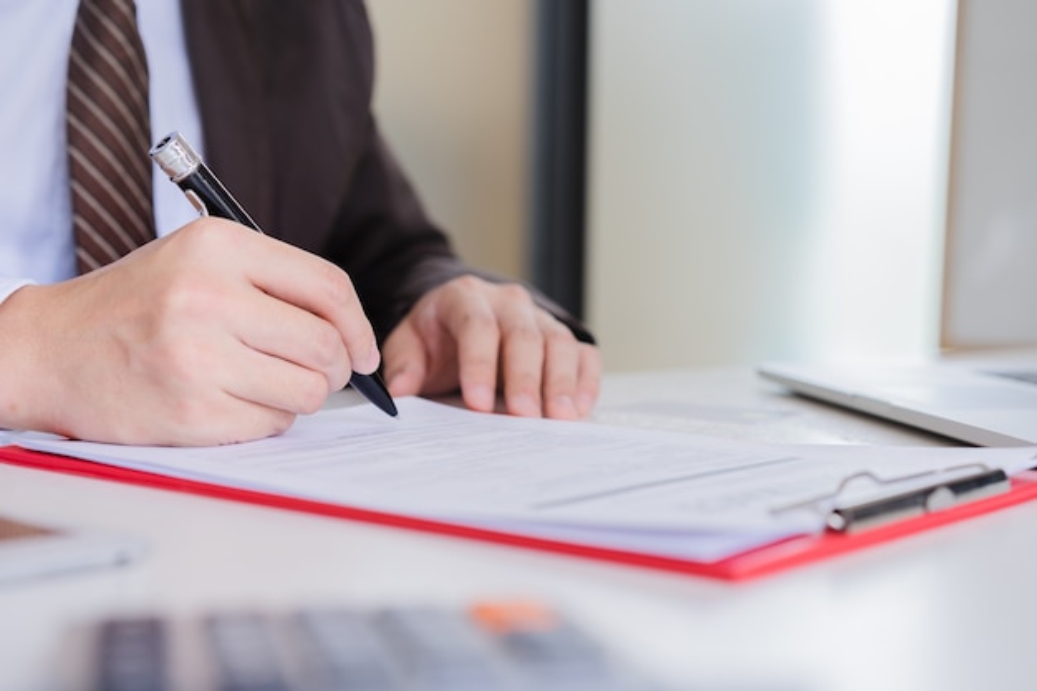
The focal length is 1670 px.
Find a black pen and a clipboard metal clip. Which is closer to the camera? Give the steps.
Black pen: at (232, 209), depth ≈ 65.5 cm
Clipboard metal clip: at (903, 497), depth ≈ 52.4 cm
Comparison: 52.4 < 65.5
Closer to the camera: clipboard metal clip
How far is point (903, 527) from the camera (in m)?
0.522
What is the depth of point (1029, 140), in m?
0.906
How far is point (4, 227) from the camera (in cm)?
89.6
